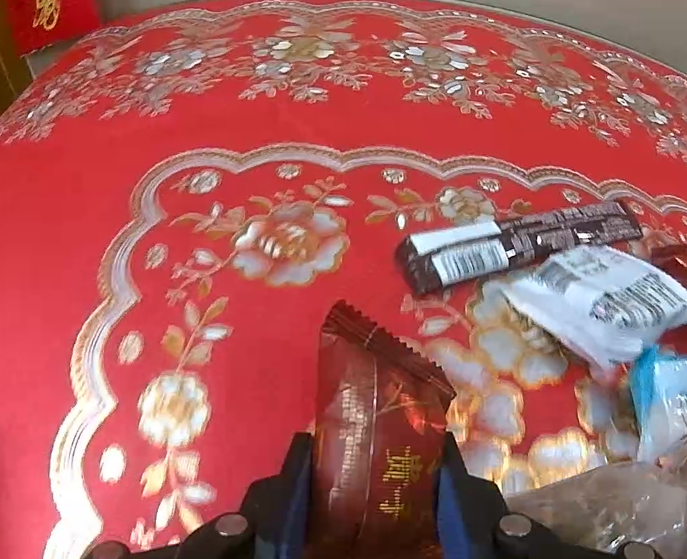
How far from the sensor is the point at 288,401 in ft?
0.447

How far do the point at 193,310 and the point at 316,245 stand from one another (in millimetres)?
57

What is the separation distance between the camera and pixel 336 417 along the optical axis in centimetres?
10.2

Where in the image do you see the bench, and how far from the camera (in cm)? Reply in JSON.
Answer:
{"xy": [36, 249], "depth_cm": 17.6}

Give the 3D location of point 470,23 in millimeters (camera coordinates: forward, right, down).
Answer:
(353, 121, -263)

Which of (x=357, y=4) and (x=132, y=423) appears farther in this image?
(x=357, y=4)

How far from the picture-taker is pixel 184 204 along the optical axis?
0.622ft

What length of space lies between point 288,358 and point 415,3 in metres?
0.418

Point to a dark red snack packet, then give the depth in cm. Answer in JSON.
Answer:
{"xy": [378, 413], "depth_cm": 10.1}

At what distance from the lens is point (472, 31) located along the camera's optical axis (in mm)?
339

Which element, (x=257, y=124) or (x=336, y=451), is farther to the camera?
(x=257, y=124)

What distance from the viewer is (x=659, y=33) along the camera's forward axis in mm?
374

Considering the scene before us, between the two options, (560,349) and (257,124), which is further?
(257,124)

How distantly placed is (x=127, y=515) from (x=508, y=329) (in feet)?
0.515

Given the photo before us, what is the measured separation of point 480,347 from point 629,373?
0.071 meters

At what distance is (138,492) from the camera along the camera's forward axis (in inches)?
4.54

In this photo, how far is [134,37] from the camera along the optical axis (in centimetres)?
33.6

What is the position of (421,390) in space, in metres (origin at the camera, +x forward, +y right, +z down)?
(0.108, 0.021, 0.029)

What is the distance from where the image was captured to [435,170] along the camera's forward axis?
207mm
